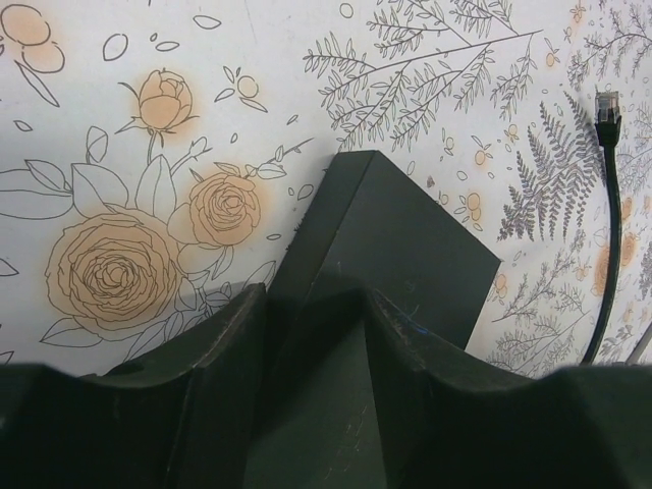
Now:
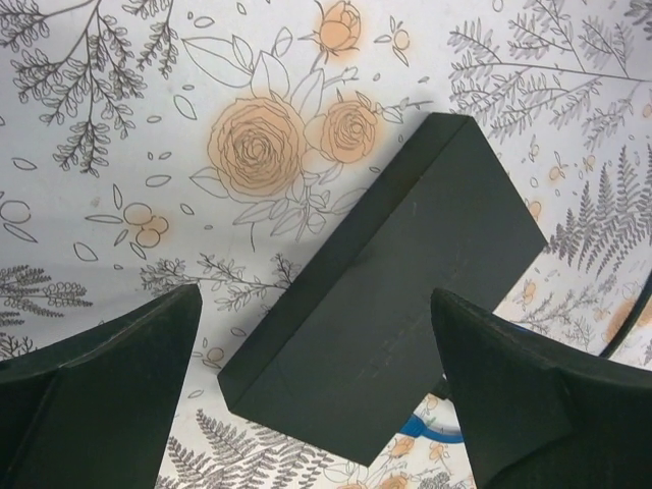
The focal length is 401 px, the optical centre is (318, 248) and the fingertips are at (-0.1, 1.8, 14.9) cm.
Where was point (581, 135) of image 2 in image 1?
[493, 109]
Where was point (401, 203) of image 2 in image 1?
[322, 267]
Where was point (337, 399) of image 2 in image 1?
out of view
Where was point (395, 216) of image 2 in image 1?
[319, 282]
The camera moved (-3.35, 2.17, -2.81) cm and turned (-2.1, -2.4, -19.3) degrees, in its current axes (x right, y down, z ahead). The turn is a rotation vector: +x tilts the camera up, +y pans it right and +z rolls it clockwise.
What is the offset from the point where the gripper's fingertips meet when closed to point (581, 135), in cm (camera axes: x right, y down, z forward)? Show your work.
In image 1: (493, 109)
Lens distortion: small, but the parallax is too slight for a reliable depth
Estimated depth ≈ 23.9 cm
Right of the camera ≈ 16.0 cm
Down from the camera ≈ -6.8 cm
From the fingertips = (right, down, depth) - fingertips = (16.0, -6.8, 23.9) - (-0.1, 1.8, 14.9) = (16.1, -8.6, 9.0) cm
Between the fingers? no
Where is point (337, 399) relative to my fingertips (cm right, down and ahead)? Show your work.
In image 1: out of view, so can't triangulate
Estimated depth ≈ 18.7 cm
Right of the camera = (x - centre x) × depth / focal length = (337 - 318) × 18.7 / 401 = 0.9 cm
Down from the camera = (y - centre y) × depth / focal length = (399 - 248) × 18.7 / 401 = 7.0 cm
From the fingertips = (right, down, depth) - fingertips = (0.9, 7.0, 18.7) - (-0.1, 1.8, 14.9) = (1.0, 5.2, 3.8) cm
Between the fingers? no
